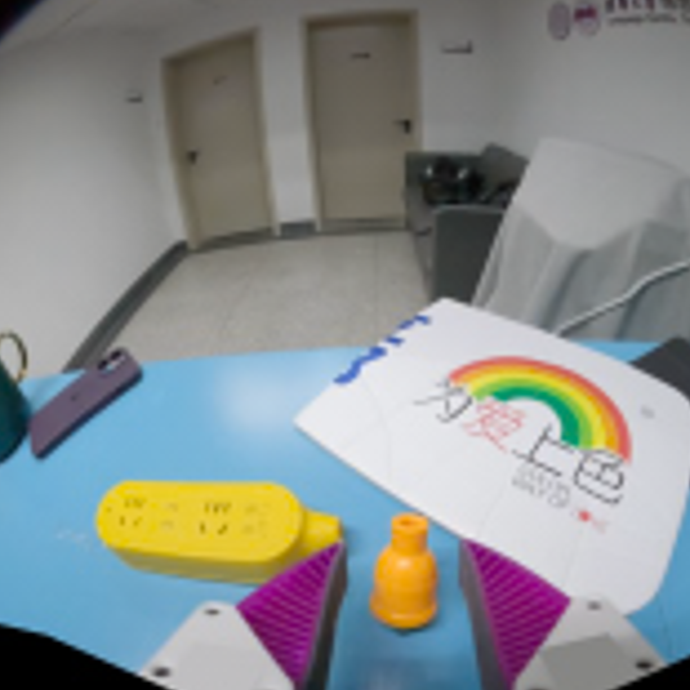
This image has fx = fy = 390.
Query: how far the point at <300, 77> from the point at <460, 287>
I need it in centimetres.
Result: 241.2 cm.
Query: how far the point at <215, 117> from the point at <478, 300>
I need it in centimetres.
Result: 305.1 cm.
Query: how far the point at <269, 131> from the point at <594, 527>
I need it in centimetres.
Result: 343.0 cm.
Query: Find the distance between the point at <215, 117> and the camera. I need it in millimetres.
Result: 2919 mm.
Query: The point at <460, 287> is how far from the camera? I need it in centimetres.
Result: 156.2 cm.
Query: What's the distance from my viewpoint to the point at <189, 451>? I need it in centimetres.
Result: 29.1 cm.
